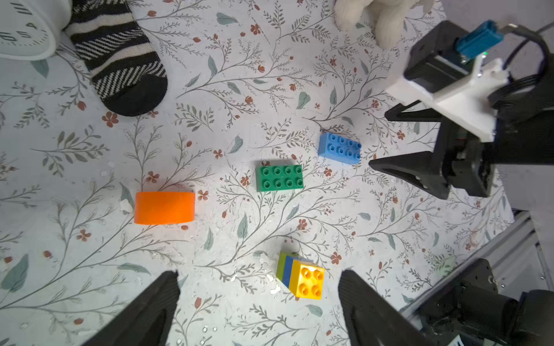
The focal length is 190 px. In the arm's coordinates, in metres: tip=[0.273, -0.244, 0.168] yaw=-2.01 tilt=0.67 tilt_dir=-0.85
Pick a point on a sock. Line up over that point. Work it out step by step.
Sock: pixel (120, 60)
Going straight down, the gripper lands at: (225, 232)
Error right in the picture ≈ -0.126 m
Error up in the picture ≈ 0.187 m
Picture right, in the arm's axes = (cos(yaw), sin(yaw)) = (cos(-2.01), sin(-2.01)) = (-0.425, -0.905)
Picture up, in the arm's axes = (-sin(yaw), cos(yaw)) = (0.905, -0.425)
Move = error right × picture right + error up × picture up = -0.126 × (-0.425, -0.905) + 0.187 × (0.905, -0.425) = (0.223, 0.035) m
Target = tip + move = (0.273, -0.244) + (0.223, 0.035) = (0.496, -0.209) m
Length of the move = √(0.223² + 0.035²) = 0.226 m
Lined up already (within 0.02 m)? 0.226 ≥ 0.02, so no
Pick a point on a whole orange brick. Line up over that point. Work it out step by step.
Whole orange brick: pixel (164, 208)
Going straight down, the gripper lands at: (225, 232)
Error right in the picture ≈ -0.067 m
Error up in the picture ≈ 0.030 m
Picture right, in the arm's axes = (cos(yaw), sin(yaw)) = (cos(-2.01), sin(-2.01)) = (-0.425, -0.905)
Picture up, in the arm's axes = (-sin(yaw), cos(yaw)) = (0.905, -0.425)
Move = error right × picture right + error up × picture up = -0.067 × (-0.425, -0.905) + 0.030 × (0.905, -0.425) = (0.056, 0.048) m
Target = tip + move = (0.273, -0.244) + (0.056, 0.048) = (0.329, -0.196) m
Length of the move = √(0.056² + 0.048²) = 0.074 m
Lined up already (within 0.02 m)? 0.074 ≥ 0.02, so no
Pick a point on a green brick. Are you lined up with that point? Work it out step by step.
Green brick: pixel (279, 178)
Going straight down, the gripper lands at: (225, 232)
Error right in the picture ≈ 0.068 m
Error up in the picture ≈ 0.065 m
Picture right, in the arm's axes = (cos(yaw), sin(yaw)) = (cos(-2.01), sin(-2.01)) = (-0.425, -0.905)
Picture up, in the arm's axes = (-sin(yaw), cos(yaw)) = (0.905, -0.425)
Move = error right × picture right + error up × picture up = 0.068 × (-0.425, -0.905) + 0.065 × (0.905, -0.425) = (0.030, -0.089) m
Target = tip + move = (0.273, -0.244) + (0.030, -0.089) = (0.303, -0.333) m
Length of the move = √(0.030² + (-0.089)²) = 0.094 m
Lined up (within 0.02 m)? 0.094 ≥ 0.02, so no
